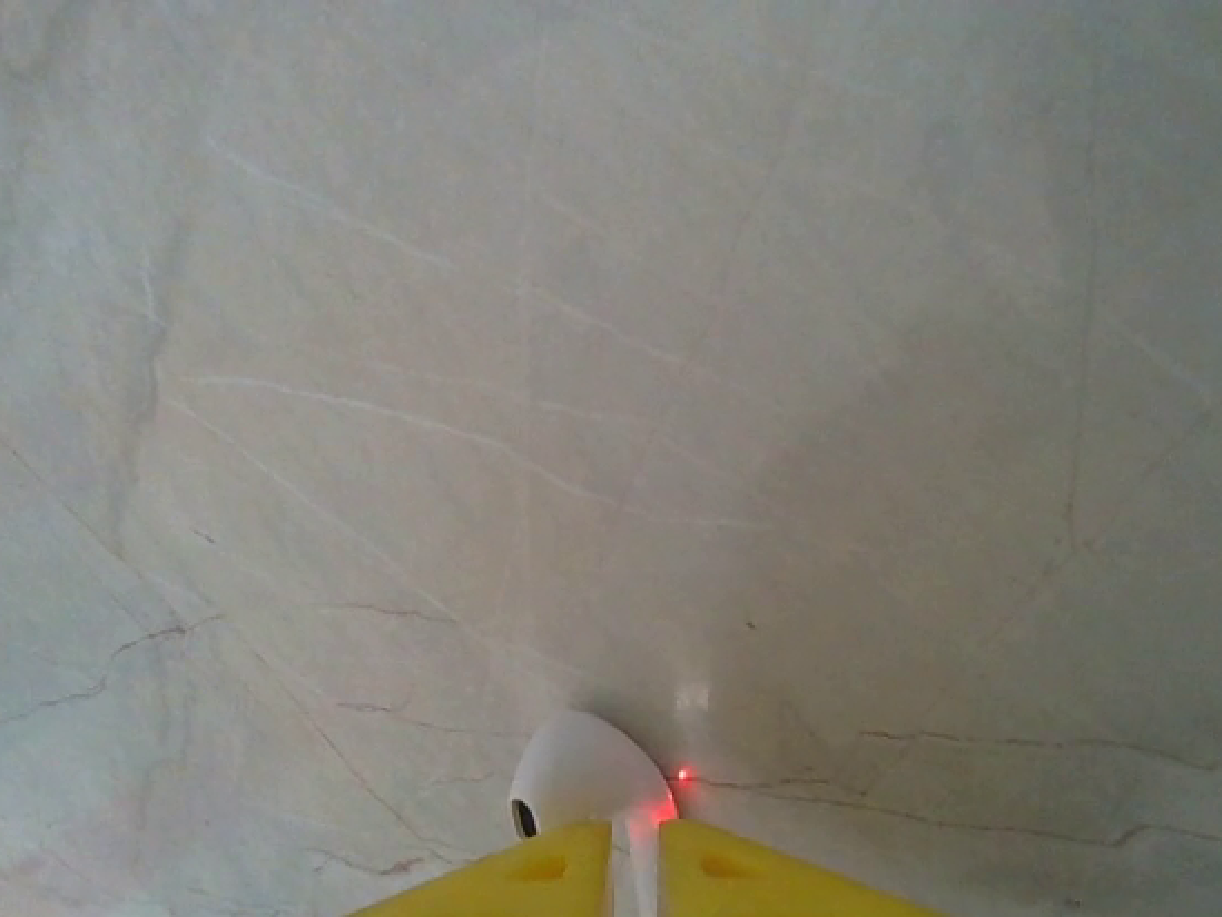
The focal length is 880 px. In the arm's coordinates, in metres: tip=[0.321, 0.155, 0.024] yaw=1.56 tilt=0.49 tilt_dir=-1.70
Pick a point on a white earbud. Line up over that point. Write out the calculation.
White earbud: pixel (577, 773)
Going straight down, the gripper lands at: (683, 796)
Error right in the picture ~ -0.010 m
Error up in the picture ~ 0.005 m
Picture right, in the arm's axes = (cos(yaw), sin(yaw)) = (cos(1.56), sin(1.56)) = (0.011, 1.000)
Picture up, in the arm's axes = (-sin(yaw), cos(yaw)) = (-1.000, 0.011)
Move = error right * picture right + error up * picture up = -0.010 * (0.011, 1.000) + 0.005 * (-1.000, 0.011) = (-0.005, -0.010) m
Target = tip + move = (0.321, 0.155) + (-0.005, -0.010) = (0.316, 0.145) m
Distance to move = sqrt((-0.005)**2 + (-0.010)**2) = 0.011 m
Lined up already (within 0.02 m)? 0.011 < 0.02, so yes
